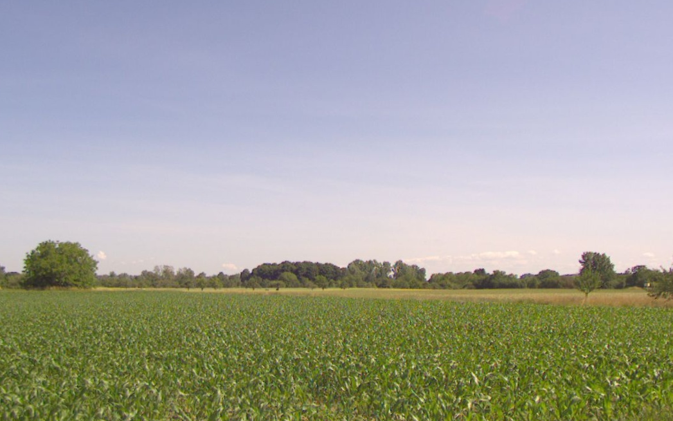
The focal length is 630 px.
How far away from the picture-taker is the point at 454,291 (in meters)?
76.5

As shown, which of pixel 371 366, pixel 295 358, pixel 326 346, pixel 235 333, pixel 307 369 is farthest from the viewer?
pixel 235 333

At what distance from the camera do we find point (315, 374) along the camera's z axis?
12.5m

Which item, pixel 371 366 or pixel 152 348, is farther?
pixel 152 348

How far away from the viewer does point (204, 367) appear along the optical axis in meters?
12.3

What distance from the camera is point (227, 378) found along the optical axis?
1298 centimetres

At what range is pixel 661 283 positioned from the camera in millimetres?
59718

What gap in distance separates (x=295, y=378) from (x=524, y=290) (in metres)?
61.6

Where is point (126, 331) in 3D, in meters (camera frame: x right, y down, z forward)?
(-7.77, 4.27, 22.52)

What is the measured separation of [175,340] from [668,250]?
51637 mm

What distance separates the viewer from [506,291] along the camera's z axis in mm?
70843

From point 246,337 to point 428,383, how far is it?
11298 mm

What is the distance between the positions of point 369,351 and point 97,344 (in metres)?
8.07

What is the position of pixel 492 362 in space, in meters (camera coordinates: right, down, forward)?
(3.16, 3.00, 13.16)

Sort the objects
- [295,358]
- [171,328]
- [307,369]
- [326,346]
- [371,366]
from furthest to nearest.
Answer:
1. [171,328]
2. [326,346]
3. [295,358]
4. [371,366]
5. [307,369]

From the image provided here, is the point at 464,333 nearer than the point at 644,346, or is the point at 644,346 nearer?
the point at 644,346

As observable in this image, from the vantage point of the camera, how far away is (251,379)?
12079mm

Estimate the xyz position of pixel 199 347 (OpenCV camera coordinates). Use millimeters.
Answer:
(-3895, 3704, 17423)

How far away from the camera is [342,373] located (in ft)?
39.9

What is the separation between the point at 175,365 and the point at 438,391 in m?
6.26

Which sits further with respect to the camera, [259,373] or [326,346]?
[326,346]

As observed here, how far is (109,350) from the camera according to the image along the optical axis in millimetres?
17095

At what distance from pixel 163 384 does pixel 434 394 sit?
17.3ft
